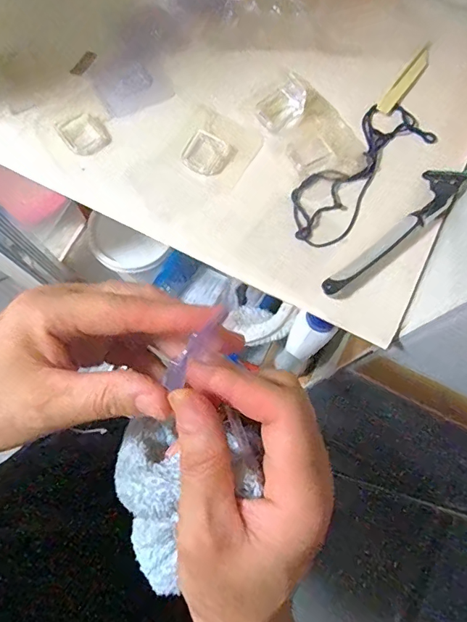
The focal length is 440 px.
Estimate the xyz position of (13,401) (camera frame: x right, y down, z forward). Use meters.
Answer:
(-0.102, 0.042, 0.204)

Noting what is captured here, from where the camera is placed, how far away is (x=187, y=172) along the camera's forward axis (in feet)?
1.05

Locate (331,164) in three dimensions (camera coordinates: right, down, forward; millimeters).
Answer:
(71, -106, 319)

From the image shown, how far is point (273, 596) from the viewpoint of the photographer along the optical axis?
187 mm

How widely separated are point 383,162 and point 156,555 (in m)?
0.29

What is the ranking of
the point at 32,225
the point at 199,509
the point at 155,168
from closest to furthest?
1. the point at 199,509
2. the point at 155,168
3. the point at 32,225

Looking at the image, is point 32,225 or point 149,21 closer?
point 149,21

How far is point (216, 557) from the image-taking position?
184mm

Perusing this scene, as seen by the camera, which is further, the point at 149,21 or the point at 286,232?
the point at 149,21

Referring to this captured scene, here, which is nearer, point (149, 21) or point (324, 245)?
point (324, 245)

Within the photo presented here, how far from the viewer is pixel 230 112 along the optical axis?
33.1cm

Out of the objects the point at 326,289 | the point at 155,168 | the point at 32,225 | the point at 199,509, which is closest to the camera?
the point at 199,509

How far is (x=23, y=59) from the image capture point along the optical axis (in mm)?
347

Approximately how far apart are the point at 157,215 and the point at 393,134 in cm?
18.5

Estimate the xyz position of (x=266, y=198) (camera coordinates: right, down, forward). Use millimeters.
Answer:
(24, -82, 318)

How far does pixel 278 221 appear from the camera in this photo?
1.028ft

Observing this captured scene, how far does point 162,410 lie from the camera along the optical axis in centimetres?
19.2

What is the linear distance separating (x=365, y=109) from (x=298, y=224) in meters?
0.11

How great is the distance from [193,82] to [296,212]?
13.2cm

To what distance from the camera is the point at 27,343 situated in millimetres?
206

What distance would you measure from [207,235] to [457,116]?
8.26 inches

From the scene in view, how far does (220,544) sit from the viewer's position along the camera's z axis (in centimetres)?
18.4

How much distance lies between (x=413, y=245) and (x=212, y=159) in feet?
0.51
